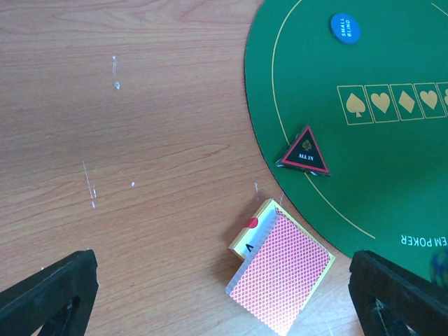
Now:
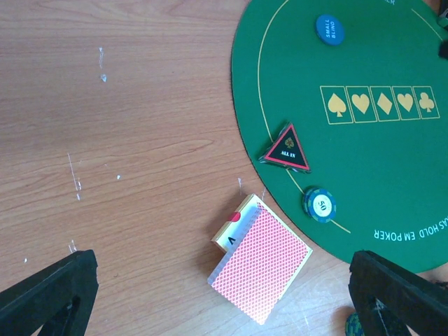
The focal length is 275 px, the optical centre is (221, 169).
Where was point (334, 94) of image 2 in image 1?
[352, 94]
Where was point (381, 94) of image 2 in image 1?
[403, 92]
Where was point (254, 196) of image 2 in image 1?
[272, 201]
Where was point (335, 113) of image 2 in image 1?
[354, 114]
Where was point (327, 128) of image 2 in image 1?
[346, 129]
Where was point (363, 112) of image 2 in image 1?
[384, 111]
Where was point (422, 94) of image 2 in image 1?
[446, 90]
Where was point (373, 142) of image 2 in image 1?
[396, 142]
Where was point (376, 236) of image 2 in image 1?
[404, 242]
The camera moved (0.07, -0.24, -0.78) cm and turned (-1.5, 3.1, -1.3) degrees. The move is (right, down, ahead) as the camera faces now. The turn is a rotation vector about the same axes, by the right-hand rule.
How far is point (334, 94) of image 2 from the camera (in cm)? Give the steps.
Same point in image 1: (352, 94)
Lens distortion: small
With the camera's turn undone = (352, 94) rotated by (1.5, -3.1, 1.3) degrees = (337, 91)
Shift in x = 337 - 334 = 3 px, too small to triangulate
Depth by eye ≈ 37.6 cm
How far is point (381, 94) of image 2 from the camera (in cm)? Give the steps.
Same point in image 1: (403, 92)
Lens distortion: small
With the camera's turn undone = (403, 92) rotated by (1.5, -3.1, 1.3) degrees = (385, 91)
Shift in x = 385 - 381 = 4 px, too small to triangulate
Depth by eye ≈ 40.6 cm
